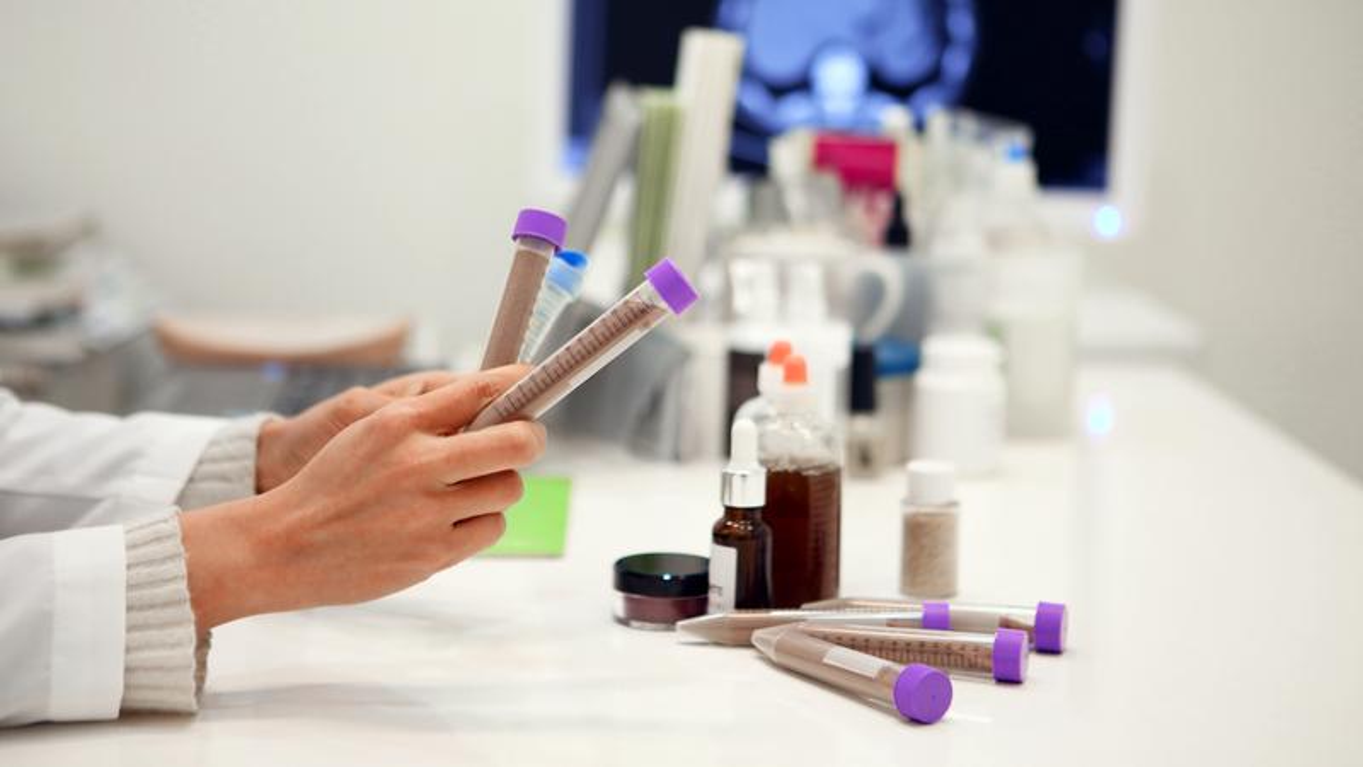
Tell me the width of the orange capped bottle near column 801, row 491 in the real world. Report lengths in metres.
0.033 metres
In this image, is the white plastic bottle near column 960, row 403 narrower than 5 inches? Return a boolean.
true
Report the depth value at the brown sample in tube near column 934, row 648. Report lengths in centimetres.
104.8 centimetres
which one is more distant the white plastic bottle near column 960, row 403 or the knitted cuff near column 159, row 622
the white plastic bottle
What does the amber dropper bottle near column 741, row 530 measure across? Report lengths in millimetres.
26 millimetres
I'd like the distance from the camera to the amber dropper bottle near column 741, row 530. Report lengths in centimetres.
109.0 centimetres
